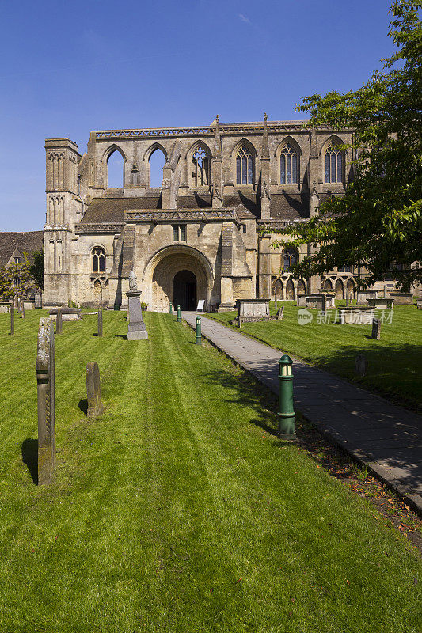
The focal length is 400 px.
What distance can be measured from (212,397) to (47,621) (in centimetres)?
525

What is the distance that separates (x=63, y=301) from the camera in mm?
33750

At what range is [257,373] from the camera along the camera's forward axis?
952cm

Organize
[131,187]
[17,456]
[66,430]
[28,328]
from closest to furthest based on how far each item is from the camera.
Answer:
1. [17,456]
2. [66,430]
3. [28,328]
4. [131,187]

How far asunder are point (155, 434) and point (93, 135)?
4137 cm

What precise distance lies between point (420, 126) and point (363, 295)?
2178cm

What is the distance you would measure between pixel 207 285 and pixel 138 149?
60.9ft

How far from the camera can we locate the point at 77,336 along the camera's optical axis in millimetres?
16109

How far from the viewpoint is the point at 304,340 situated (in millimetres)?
14711

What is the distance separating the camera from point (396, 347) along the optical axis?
1280cm

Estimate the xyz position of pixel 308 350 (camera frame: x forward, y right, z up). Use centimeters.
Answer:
(1272, 309, -109)

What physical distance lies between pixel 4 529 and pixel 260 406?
15.2 feet

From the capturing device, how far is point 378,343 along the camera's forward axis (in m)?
13.6

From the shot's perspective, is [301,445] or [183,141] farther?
[183,141]

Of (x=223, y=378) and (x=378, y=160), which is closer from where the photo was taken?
(x=378, y=160)

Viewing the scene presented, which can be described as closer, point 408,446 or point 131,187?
point 408,446

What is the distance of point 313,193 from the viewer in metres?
36.7

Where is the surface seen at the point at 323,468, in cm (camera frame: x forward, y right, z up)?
(486, 136, -185)

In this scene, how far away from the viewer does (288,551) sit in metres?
3.29

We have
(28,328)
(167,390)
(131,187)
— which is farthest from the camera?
(131,187)

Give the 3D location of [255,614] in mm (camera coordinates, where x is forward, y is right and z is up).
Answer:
(2678, 296, -1992)

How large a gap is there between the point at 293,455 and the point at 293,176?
40268 millimetres

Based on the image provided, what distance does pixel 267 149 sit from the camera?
37.6 m
